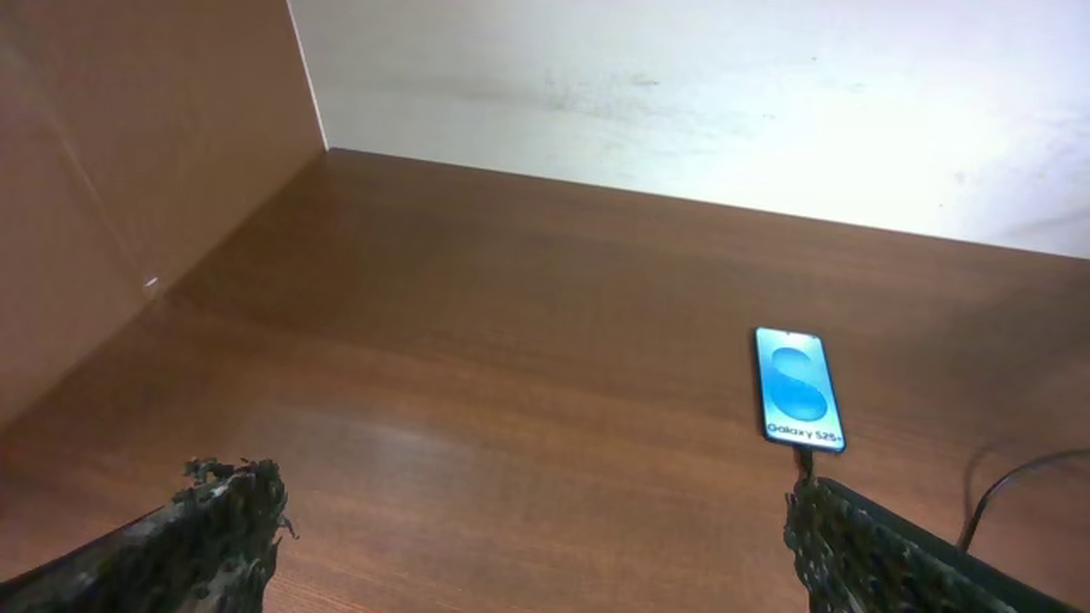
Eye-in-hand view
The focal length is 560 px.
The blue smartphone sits 56.2 cm from the camera.
